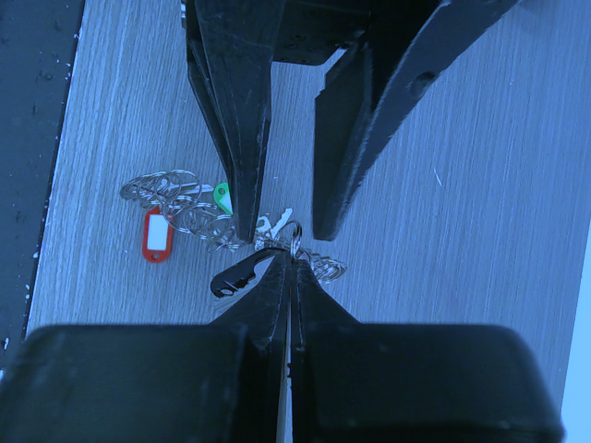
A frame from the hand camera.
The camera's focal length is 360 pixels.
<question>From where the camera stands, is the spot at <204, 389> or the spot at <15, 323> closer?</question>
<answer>the spot at <204, 389></answer>
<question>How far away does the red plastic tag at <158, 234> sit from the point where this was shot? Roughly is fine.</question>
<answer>The depth is 30 centimetres.</answer>
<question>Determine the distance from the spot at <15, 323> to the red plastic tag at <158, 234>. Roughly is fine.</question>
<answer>Straight line: 12 centimetres.</answer>
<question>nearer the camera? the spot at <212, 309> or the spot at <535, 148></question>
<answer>Going with the spot at <212, 309>.</answer>
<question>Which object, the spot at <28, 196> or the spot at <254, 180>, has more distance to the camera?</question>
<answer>I think the spot at <28, 196>.</answer>
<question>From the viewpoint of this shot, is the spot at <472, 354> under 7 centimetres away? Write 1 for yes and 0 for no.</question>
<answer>1</answer>
